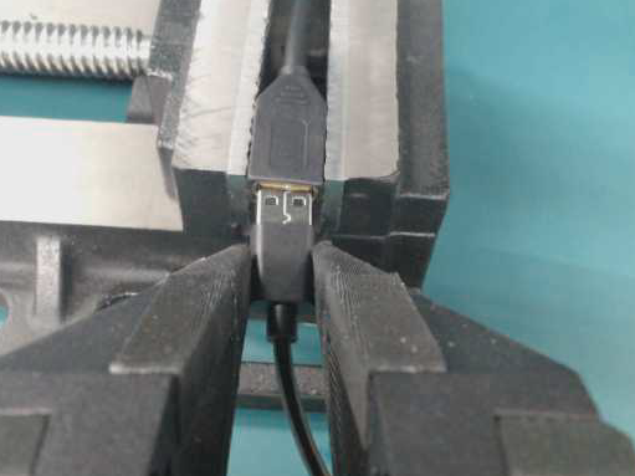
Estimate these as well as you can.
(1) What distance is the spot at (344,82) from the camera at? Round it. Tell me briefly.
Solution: Its depth is about 0.21 meters.
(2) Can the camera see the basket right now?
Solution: No.
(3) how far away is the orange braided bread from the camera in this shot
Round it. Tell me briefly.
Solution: I don't see any orange braided bread in this image.
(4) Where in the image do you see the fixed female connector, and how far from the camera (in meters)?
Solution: (288,131), 0.20 meters
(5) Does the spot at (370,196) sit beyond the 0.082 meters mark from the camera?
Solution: Yes.
